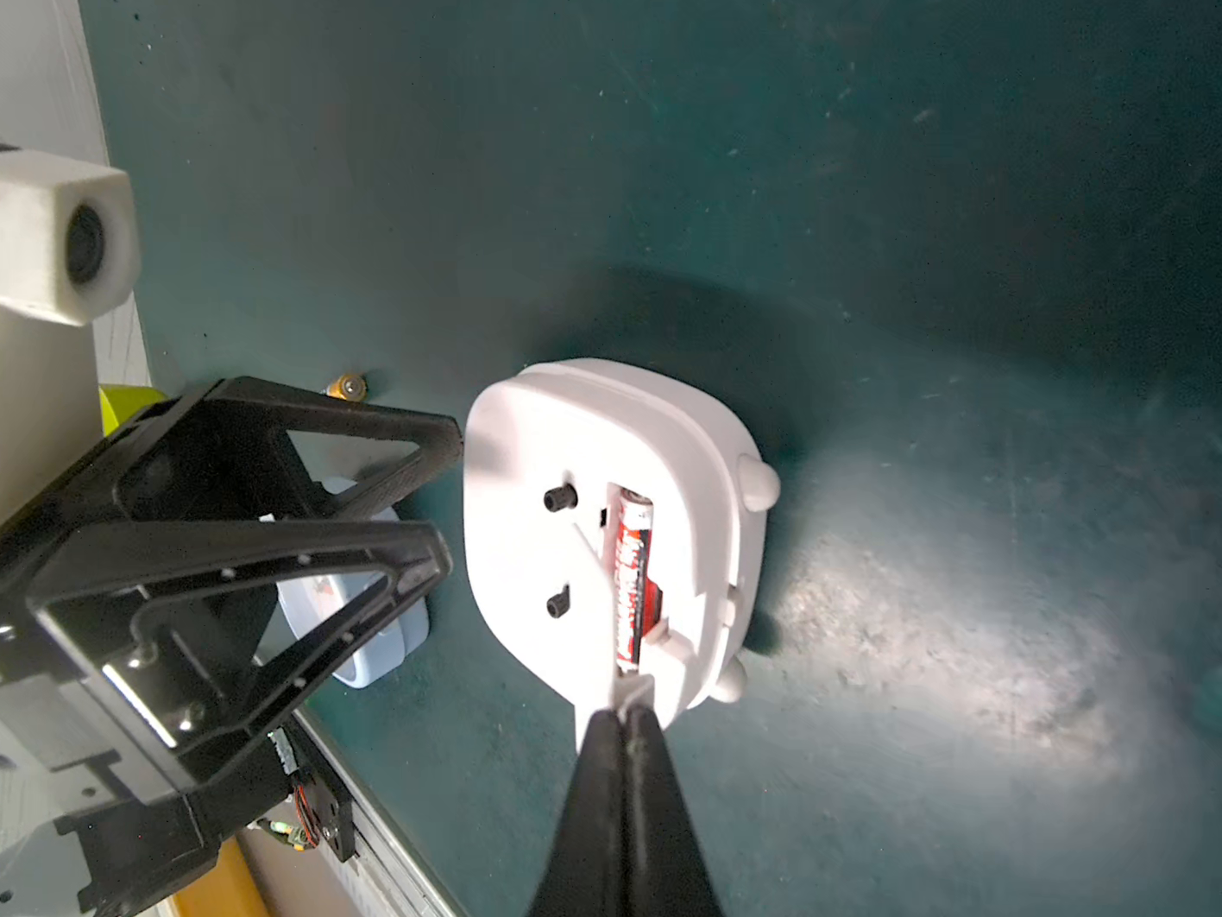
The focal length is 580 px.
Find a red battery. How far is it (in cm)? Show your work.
Position in the image: (632, 538)
Edges: (632, 492), (639, 646)
Apparent size = sqrt((639 - 632)**2 + (646 - 492)**2) = 154 px
True size ~ 3.9 cm
Depth = focal length * true size / apparent size = 580 * 3.9 / 154 = 14.7 cm
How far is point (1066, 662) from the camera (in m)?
0.126
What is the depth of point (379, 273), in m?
0.272
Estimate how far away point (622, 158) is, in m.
0.176
